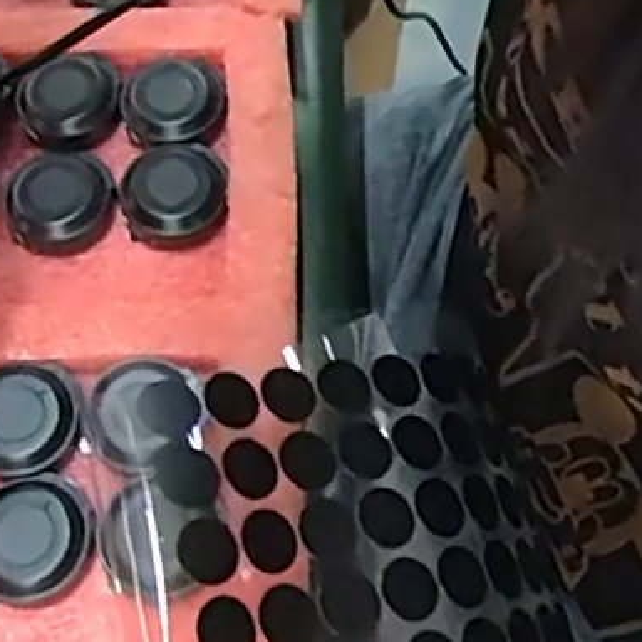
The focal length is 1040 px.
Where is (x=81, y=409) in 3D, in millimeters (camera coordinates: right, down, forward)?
(-60, 22, 259)

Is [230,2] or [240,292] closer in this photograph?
[240,292]

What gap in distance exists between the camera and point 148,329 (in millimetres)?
266

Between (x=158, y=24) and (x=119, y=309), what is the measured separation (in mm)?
92

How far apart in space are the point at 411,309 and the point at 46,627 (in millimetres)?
258

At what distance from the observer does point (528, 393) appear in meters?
0.34

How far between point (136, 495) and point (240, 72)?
126 mm

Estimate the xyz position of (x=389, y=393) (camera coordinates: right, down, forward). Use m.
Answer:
(0.016, 0.017, 0.251)

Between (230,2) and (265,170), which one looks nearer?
(265,170)

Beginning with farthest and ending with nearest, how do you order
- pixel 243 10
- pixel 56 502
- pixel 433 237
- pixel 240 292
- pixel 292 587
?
1. pixel 433 237
2. pixel 243 10
3. pixel 240 292
4. pixel 56 502
5. pixel 292 587

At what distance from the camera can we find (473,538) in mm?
244

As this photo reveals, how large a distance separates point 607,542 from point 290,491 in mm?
135

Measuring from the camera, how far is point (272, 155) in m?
0.29

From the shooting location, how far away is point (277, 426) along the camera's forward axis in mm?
234

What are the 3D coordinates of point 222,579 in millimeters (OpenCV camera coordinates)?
(-20, 52, 209)

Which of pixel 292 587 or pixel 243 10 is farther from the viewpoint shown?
pixel 243 10

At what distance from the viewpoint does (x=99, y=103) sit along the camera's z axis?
0.959 feet

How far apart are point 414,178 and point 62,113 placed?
0.794ft

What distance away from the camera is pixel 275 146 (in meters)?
0.29

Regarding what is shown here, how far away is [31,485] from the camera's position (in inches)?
9.77

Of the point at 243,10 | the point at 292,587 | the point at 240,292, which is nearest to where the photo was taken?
the point at 292,587

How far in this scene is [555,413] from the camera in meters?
0.33
